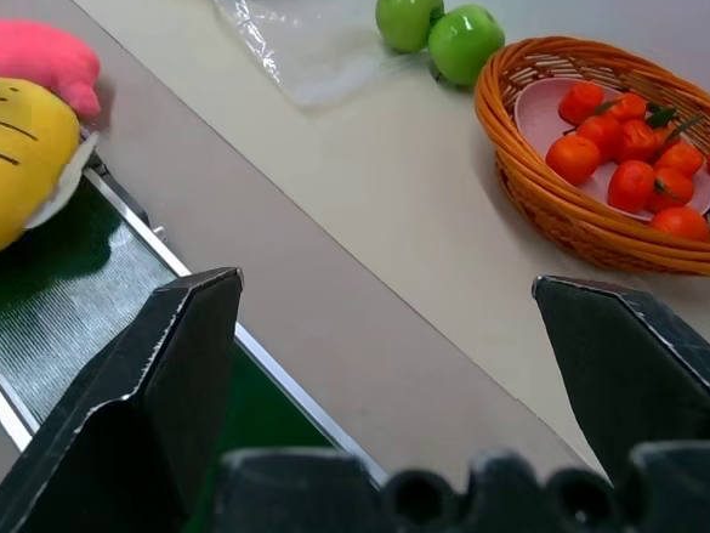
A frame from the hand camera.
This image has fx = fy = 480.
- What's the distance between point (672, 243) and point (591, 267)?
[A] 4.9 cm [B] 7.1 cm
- B
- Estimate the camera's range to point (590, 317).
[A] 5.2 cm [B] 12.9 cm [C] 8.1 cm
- C
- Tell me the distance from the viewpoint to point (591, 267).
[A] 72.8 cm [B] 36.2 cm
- B
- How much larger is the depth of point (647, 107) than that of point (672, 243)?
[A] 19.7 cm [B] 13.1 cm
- B
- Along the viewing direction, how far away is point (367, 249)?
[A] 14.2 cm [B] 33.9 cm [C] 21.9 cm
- B
